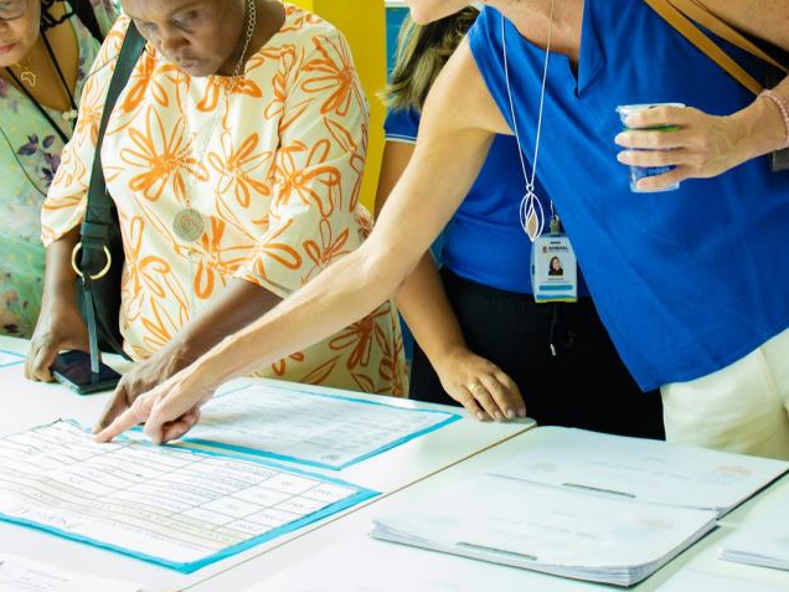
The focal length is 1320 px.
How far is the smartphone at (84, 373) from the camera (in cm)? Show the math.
Edges: (55, 357), (112, 390)
Real size across the line of sight ≈ 10.0 cm
Apparent size = √((112 − 55)² + (390 − 357)²) = 66 px
Depth = focal length × real size / apparent size = 1320 × 10.0 / 66 = 200.0 cm
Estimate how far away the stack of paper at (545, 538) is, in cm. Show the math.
Edges: (391, 506), (682, 553)
Real size across the line of sight ≈ 30.0 cm
Apparent size = √((682 − 391)² + (553 − 506)²) = 295 px
Depth = focal length × real size / apparent size = 1320 × 30.0 / 295 = 134.2 cm
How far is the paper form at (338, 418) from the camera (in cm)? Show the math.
Edges: (182, 441), (459, 417)
Real size across the line of sight ≈ 37.4 cm
Apparent size = √((459 − 182)² + (441 − 417)²) = 278 px
Depth = focal length × real size / apparent size = 1320 × 37.4 / 278 = 177.6 cm
